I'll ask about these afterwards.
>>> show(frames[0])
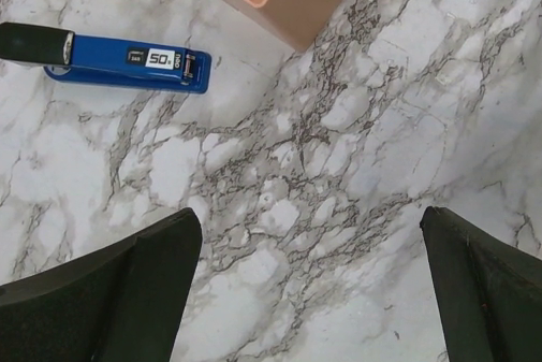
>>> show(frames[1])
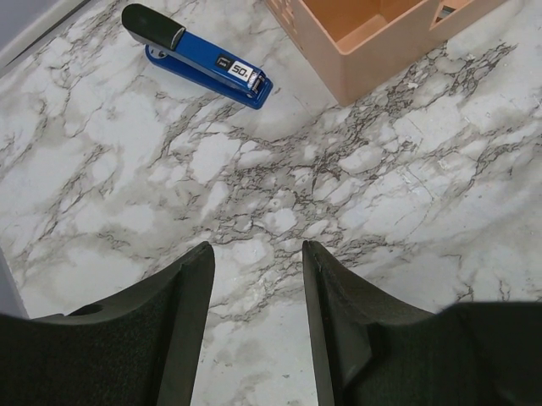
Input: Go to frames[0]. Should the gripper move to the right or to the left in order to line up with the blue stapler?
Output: left
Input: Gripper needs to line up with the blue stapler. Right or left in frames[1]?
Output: left
